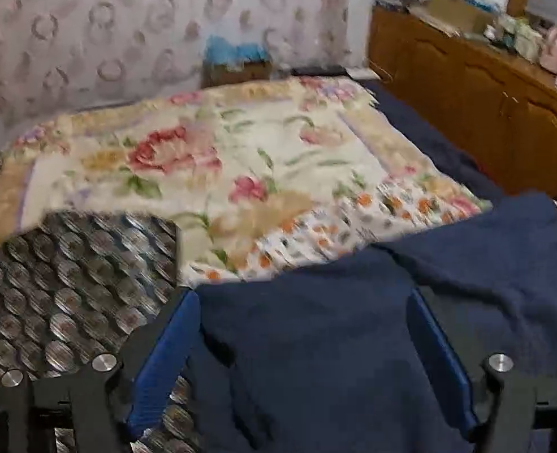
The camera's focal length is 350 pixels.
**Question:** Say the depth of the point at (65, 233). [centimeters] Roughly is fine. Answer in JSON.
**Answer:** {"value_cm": 20}

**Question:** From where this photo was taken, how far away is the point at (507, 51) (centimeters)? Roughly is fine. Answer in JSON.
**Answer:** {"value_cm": 126}

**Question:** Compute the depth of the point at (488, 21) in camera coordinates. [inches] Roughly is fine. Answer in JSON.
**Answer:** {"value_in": 51}

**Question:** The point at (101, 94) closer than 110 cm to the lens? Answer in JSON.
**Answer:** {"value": false}

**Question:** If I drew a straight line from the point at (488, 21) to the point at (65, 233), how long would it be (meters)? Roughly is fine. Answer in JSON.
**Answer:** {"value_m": 1.91}

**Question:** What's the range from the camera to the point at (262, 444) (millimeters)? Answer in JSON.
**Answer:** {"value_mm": 181}

